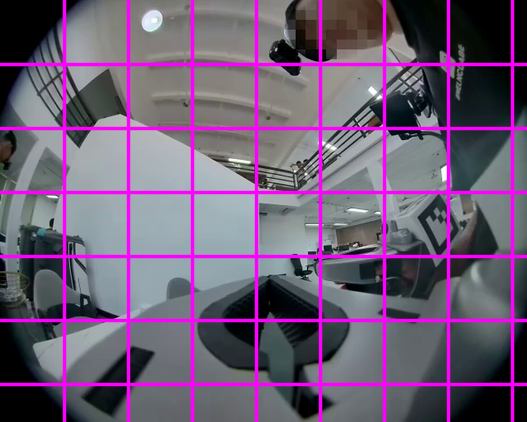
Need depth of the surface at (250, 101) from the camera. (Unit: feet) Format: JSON {"answer_ft": 11.2}
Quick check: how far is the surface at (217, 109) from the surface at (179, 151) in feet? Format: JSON {"answer_ft": 12.5}
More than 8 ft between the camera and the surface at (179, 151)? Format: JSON {"answer": false}
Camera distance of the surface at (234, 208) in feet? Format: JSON {"answer_ft": 5.2}
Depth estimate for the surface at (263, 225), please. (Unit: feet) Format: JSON {"answer_ft": 14.8}
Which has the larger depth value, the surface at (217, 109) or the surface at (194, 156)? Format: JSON {"answer": "surface at (217, 109)"}
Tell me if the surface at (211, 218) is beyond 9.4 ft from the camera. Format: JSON {"answer": false}
